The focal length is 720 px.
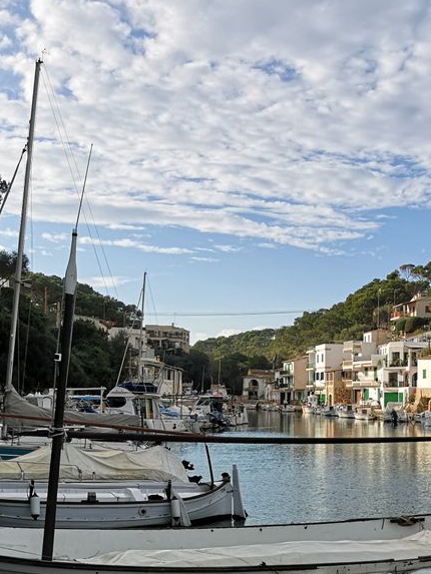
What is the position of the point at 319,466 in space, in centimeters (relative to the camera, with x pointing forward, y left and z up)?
(3673, -544, -947)

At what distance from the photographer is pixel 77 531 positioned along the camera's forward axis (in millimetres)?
10380

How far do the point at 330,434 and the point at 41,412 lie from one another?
4166 cm

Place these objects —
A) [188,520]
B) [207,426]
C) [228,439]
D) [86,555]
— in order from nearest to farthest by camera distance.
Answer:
1. [228,439]
2. [86,555]
3. [188,520]
4. [207,426]

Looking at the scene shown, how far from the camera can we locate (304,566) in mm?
9016

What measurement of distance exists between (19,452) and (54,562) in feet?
44.5

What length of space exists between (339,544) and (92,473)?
8.79 m

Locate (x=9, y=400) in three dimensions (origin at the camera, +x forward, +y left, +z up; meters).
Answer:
(19.70, 5.48, -3.09)

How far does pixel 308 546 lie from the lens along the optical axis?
10.5 metres

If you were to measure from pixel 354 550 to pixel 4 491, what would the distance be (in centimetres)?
880

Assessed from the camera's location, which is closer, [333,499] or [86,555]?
[86,555]

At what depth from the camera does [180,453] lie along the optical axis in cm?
3912

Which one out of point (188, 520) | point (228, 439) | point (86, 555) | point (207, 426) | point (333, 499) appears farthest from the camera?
point (207, 426)

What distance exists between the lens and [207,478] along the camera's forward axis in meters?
30.4

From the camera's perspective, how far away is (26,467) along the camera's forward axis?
679 inches

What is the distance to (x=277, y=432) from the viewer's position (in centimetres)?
6252

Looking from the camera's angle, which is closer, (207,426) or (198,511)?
(198,511)

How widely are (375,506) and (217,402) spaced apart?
1974 inches

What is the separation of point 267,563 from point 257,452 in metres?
41.0

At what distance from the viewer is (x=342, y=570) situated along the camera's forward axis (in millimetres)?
9188

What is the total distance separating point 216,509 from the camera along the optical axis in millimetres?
17429

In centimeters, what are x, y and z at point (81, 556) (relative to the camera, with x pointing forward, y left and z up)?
(1002, 188, -381)
